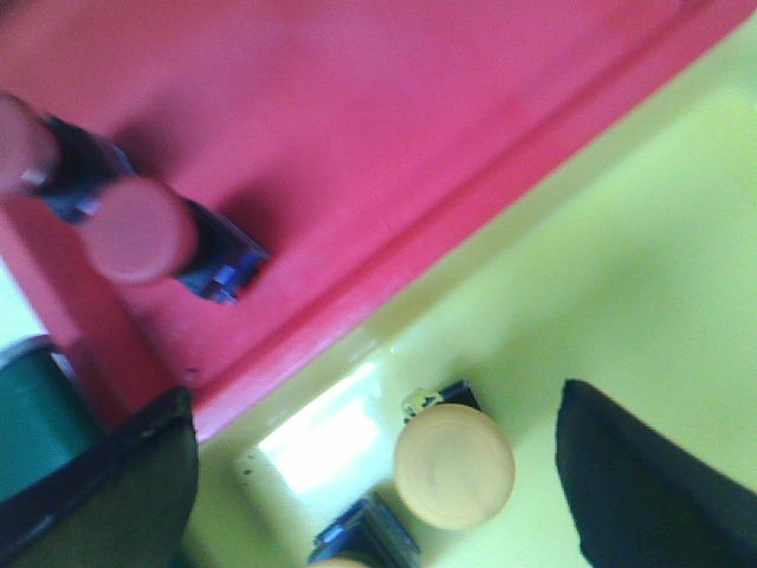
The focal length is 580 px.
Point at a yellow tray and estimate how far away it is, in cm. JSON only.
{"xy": [639, 247], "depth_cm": 25.1}
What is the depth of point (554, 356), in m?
0.253
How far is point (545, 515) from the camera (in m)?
0.248
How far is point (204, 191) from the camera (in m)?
0.285
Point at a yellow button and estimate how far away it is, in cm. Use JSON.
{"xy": [454, 464], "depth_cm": 18.2}
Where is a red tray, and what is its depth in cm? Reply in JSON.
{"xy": [355, 130], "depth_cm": 27.5}
